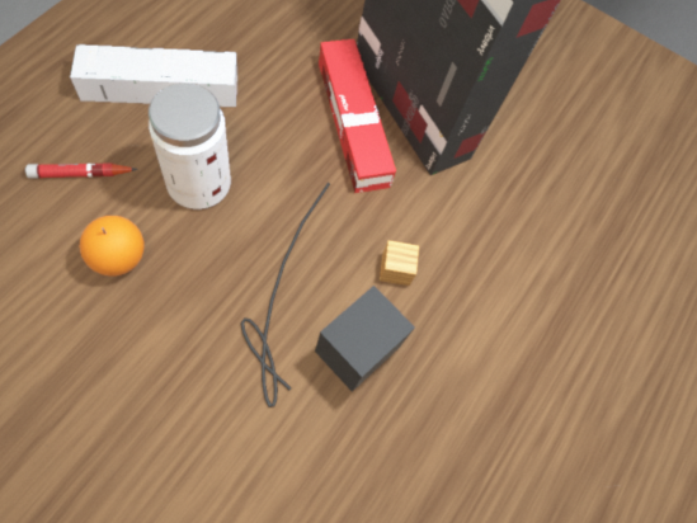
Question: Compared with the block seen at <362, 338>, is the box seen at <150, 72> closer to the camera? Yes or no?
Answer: no

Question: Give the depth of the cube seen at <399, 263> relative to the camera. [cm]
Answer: 60.5

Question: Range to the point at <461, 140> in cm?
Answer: 64.5

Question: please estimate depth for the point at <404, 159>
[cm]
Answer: 69.7

